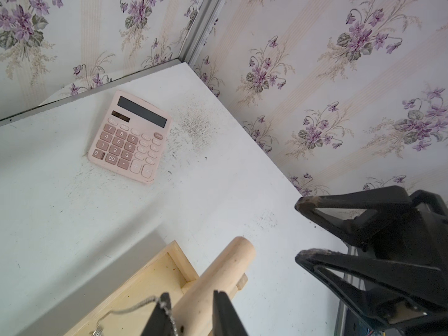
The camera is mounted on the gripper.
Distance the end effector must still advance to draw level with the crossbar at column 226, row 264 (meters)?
About 0.026 meters, forward only.
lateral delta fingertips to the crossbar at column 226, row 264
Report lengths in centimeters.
I'd say 1.9 centimeters to the right.
